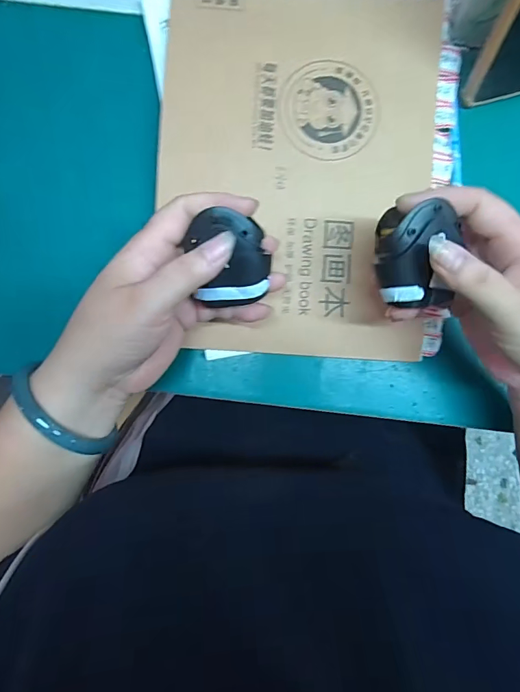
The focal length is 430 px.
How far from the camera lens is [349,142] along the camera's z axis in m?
0.319

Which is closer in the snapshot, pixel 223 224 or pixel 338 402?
pixel 223 224

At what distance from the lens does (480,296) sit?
0.724ft

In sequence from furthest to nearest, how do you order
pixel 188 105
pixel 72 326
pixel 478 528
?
pixel 188 105 → pixel 72 326 → pixel 478 528

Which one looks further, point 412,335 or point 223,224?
point 412,335

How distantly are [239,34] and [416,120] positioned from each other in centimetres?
14.9

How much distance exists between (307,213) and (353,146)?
2.37 inches

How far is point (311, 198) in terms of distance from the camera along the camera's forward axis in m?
0.324

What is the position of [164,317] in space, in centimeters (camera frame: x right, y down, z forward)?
(-5.2, -1.6, 23.3)

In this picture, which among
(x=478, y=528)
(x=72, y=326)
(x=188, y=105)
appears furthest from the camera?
(x=188, y=105)

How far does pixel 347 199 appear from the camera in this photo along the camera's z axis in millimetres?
324

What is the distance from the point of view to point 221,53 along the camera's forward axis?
1.047 ft

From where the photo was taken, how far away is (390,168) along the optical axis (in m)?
0.320

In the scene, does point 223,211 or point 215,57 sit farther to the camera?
point 215,57

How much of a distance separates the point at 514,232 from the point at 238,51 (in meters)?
0.240

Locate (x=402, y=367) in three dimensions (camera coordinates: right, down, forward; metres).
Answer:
(0.113, 0.017, 0.335)

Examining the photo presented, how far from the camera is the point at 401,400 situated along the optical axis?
1.104 feet

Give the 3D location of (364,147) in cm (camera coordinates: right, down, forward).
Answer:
(7.9, -15.0, 32.0)

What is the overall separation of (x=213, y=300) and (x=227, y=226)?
0.151 feet

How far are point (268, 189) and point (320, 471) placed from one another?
211 millimetres

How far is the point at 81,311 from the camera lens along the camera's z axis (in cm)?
23.5

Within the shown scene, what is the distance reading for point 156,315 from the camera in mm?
230
